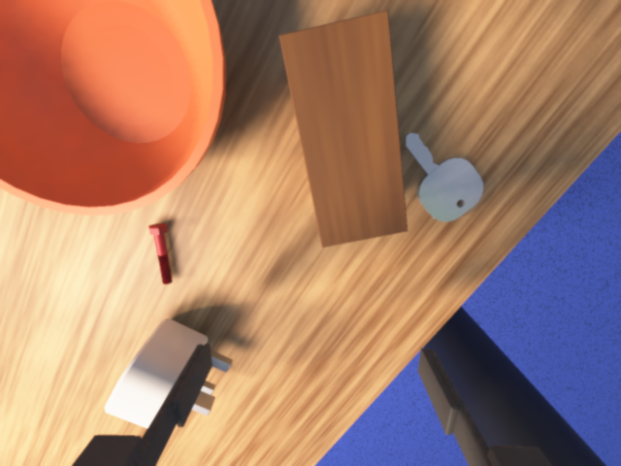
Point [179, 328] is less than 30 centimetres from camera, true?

Yes.

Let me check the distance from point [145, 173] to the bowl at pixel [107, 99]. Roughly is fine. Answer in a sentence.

The estimated distance from the bowl at pixel [107, 99] to point [145, 173] is 4 centimetres.

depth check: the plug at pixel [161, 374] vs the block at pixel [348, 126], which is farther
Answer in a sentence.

When the plug at pixel [161, 374] and the block at pixel [348, 126] are compared by camera distance, the farther is the plug.

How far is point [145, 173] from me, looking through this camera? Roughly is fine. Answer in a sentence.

Point [145, 173] appears at a camera distance of 12 centimetres.

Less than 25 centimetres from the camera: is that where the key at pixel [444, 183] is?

Yes.

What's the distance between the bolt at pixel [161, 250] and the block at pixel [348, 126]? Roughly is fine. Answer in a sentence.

The segment joining the bolt at pixel [161, 250] and the block at pixel [348, 126] has a length of 11 centimetres.

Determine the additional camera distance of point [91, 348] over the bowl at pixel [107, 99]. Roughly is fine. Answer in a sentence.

Subtracting the depth of the bowl at pixel [107, 99] from that of point [91, 348] gives 5 centimetres.

